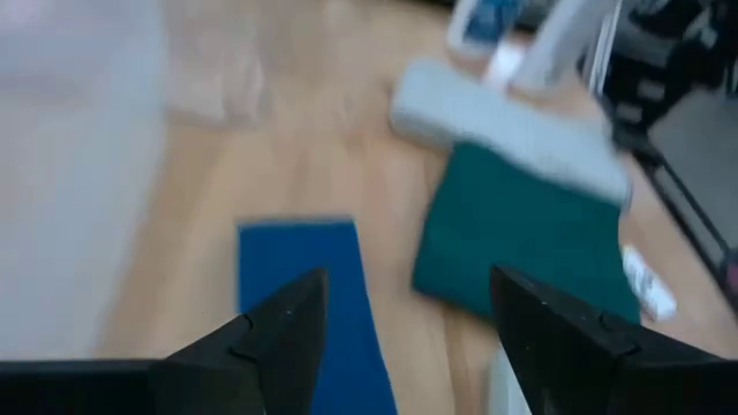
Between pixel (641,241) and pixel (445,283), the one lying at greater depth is pixel (641,241).
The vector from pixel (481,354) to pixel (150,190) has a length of 21 centimeters.
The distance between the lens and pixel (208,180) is 23 centimeters.
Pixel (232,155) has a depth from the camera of 24 centimeters.
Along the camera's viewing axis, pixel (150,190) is 21 centimeters out.
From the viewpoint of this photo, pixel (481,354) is 21 centimeters away.
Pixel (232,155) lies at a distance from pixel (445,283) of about 16 centimeters.
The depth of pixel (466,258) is 22 centimeters.
